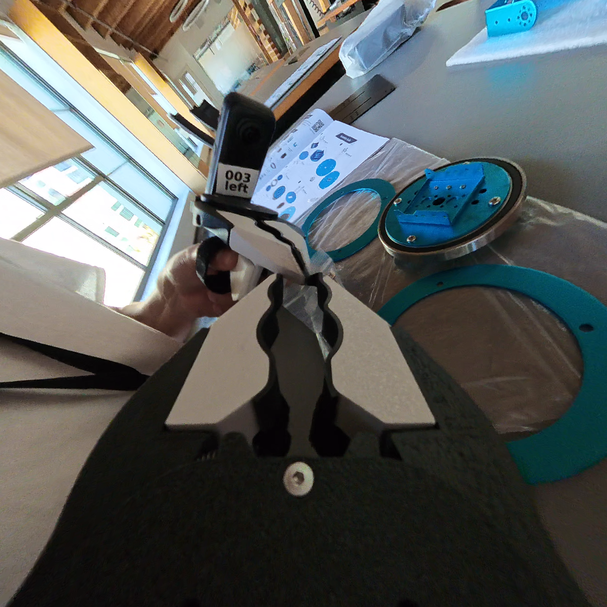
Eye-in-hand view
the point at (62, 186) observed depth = 246.0 centimeters
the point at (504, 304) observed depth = 14.3 centimeters
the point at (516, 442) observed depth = 10.9 centimeters
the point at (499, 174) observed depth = 16.8 centimeters
